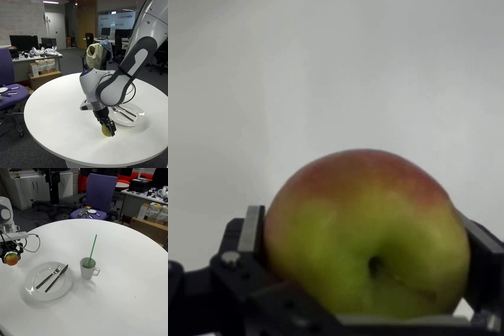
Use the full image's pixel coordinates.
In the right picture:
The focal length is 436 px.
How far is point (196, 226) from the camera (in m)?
0.222
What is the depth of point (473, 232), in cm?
14.3
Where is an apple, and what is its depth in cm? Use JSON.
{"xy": [363, 231], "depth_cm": 12.6}
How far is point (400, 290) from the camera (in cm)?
12.8
